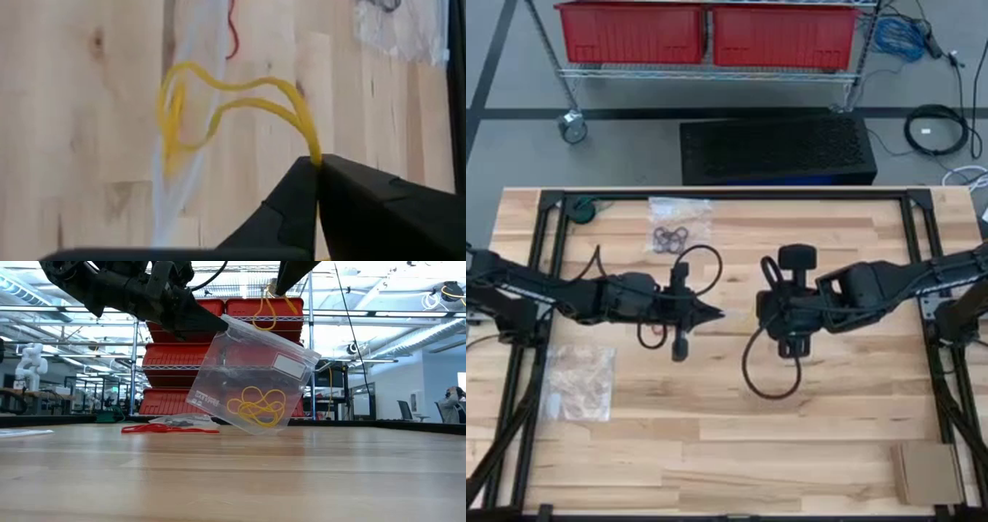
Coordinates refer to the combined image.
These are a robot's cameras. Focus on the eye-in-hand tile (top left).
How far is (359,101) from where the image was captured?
39.9 centimetres

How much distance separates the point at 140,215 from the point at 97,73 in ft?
0.386

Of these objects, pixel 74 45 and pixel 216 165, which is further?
pixel 216 165

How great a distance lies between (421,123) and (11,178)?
16.22 inches

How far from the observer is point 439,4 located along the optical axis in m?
0.446

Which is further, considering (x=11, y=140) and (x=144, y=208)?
(x=144, y=208)

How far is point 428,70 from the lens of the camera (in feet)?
1.450

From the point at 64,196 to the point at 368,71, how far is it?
0.319m

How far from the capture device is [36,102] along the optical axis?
29.3 centimetres

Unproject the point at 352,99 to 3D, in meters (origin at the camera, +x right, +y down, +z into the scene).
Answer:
(0.131, -0.033, 0.396)

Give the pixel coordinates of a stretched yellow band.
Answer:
(269, 106)

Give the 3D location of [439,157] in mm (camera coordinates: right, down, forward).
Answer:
(256, 34, 438)

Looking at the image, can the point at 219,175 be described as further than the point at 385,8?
No

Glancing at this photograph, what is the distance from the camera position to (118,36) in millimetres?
316

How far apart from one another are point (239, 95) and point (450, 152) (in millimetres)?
291

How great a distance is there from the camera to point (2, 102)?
0.286m

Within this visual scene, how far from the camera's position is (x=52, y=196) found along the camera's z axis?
293mm

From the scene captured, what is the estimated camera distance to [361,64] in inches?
15.89
